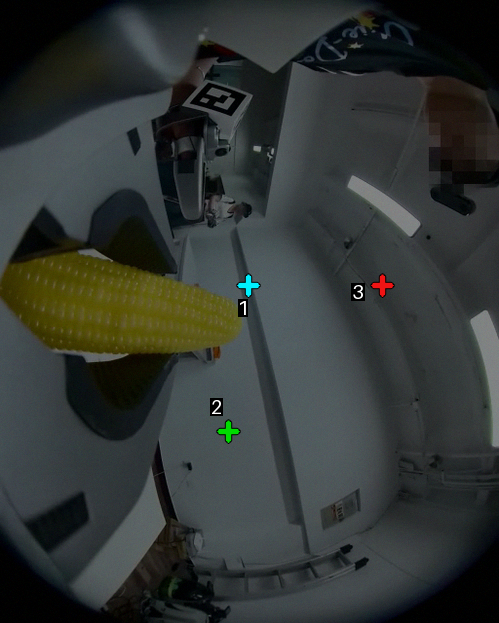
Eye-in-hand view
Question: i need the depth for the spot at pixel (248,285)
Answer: 2.30 metres

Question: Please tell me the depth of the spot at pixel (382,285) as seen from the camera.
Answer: 1.77 metres

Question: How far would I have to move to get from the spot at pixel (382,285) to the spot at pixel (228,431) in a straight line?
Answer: 2.82 metres

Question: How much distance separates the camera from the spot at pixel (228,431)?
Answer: 1.30 metres

